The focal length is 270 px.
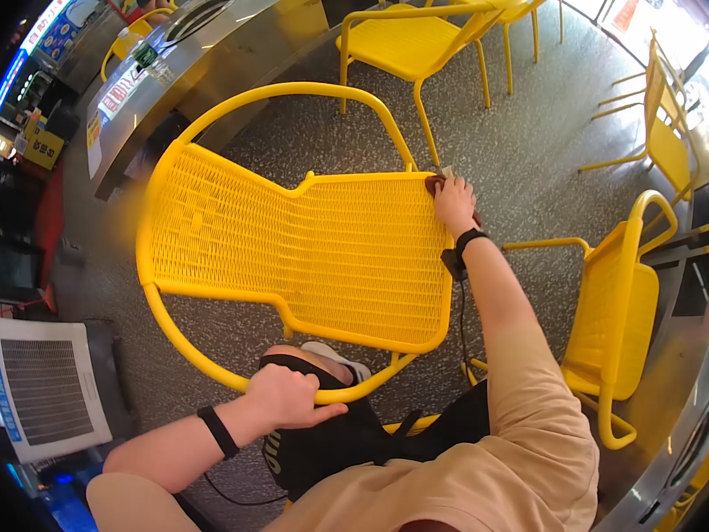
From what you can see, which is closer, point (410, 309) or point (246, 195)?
point (246, 195)

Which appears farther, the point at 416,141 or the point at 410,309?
the point at 416,141

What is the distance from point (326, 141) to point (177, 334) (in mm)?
1056

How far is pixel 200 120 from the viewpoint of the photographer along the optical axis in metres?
0.386

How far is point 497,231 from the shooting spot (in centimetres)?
99.4

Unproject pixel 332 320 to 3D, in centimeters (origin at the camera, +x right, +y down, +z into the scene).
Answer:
(-5.2, 12.7, 63.1)

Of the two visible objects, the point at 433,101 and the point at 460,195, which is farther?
the point at 433,101

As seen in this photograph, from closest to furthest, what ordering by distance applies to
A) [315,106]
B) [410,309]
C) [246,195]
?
[246,195] → [410,309] → [315,106]

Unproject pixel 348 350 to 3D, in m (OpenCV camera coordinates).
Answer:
(-0.025, 0.329, 1.022)

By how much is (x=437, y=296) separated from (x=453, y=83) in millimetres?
1184

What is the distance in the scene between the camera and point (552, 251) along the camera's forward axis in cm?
98.2

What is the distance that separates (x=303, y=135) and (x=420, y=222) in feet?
2.800

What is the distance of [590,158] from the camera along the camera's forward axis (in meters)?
1.000

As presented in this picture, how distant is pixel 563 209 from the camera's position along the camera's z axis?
98.9cm

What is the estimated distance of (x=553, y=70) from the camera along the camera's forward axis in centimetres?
105.7

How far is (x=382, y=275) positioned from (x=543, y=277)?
0.824 m

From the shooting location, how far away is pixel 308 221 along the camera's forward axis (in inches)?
26.23

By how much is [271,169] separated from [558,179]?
1.396 meters

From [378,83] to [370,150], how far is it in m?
0.423

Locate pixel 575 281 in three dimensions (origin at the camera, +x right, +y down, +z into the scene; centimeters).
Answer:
(101.5, 8.6, 95.2)

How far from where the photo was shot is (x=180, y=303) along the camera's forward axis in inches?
45.69

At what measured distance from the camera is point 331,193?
0.654 metres

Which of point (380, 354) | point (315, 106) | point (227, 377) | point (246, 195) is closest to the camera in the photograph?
point (227, 377)
